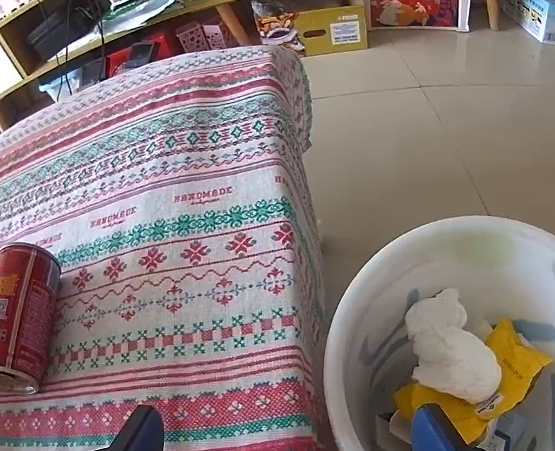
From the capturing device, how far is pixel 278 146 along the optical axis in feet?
0.978

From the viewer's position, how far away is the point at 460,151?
690mm

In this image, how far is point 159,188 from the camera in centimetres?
28.2

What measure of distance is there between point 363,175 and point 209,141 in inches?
16.95

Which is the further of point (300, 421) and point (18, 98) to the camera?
point (18, 98)

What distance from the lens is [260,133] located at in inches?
12.14

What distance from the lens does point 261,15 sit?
0.944m

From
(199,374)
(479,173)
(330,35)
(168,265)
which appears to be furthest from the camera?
(330,35)

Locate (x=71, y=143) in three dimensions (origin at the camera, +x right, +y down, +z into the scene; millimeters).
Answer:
(-208, -93, 363)

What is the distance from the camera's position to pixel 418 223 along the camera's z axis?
23.91 inches

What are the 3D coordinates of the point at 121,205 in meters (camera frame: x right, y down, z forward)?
(-0.116, -0.019, 0.281)

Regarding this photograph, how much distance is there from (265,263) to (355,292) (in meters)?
0.055

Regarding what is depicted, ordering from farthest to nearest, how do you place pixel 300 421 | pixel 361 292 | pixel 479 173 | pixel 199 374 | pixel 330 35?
pixel 330 35, pixel 479 173, pixel 361 292, pixel 199 374, pixel 300 421

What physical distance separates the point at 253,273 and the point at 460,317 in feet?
0.504

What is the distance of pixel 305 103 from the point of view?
1.739 feet

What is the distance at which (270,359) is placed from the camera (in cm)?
19.1

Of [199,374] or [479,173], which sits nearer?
[199,374]

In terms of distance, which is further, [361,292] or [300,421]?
[361,292]

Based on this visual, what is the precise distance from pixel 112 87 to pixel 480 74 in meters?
0.834

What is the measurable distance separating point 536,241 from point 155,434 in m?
0.233

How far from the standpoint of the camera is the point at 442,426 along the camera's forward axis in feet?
0.289

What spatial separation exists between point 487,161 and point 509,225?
527mm

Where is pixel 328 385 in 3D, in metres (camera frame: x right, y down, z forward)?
(0.026, 0.080, 0.186)
